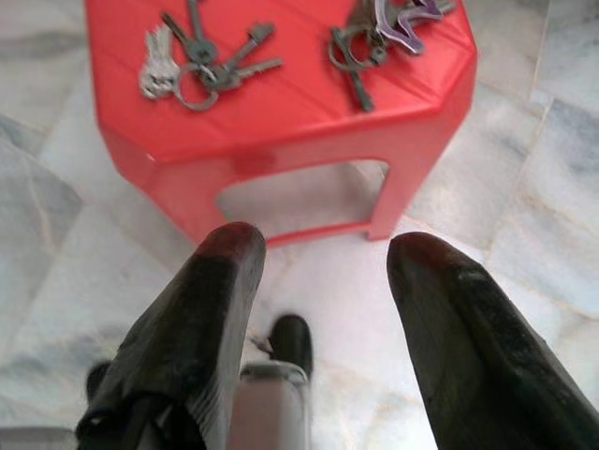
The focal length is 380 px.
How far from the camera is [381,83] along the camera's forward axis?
0.813 ft

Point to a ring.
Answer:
[181,98]

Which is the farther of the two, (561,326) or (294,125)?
(561,326)

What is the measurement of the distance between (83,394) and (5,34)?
2.514ft

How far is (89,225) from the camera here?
2.251 ft

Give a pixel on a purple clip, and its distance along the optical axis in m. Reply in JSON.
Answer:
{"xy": [405, 38], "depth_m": 0.241}

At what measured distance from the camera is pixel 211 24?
0.257 metres

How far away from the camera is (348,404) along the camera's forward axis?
0.629 meters

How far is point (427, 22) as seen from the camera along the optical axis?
25.4cm

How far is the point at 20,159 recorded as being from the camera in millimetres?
714

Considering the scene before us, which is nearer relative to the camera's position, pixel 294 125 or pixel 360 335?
pixel 294 125

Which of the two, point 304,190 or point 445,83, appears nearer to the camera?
point 445,83

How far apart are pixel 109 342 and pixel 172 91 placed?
0.559 m

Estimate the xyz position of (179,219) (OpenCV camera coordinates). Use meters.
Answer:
(-0.115, -0.003, 0.361)

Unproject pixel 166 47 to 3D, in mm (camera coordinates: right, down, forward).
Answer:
(-89, -118, 251)

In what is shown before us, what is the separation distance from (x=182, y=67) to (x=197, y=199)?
108mm

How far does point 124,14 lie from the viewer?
0.260 m

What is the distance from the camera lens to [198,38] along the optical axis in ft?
0.826

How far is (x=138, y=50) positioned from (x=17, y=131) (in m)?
0.650
